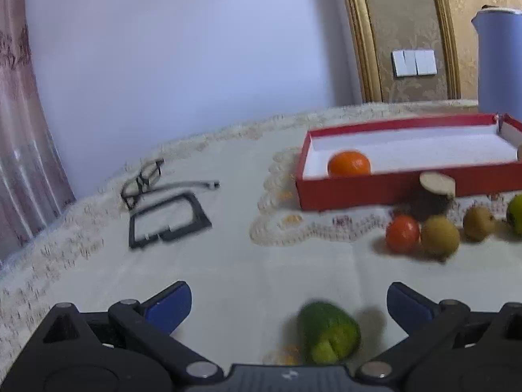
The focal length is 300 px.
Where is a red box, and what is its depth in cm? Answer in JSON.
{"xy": [454, 142], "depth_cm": 36.9}
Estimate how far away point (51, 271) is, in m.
0.263
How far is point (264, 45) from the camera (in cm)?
89.3
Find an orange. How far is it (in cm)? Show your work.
Pixel: (345, 163)
Edge pixels: (328, 163), (370, 163)
Size in the image = 370 - 328 = 42 px
Real size: about 4.3 cm
Depth = focal length * real size / size in the image = 300 * 4.3 / 42 = 30.7 cm
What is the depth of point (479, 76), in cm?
46.1
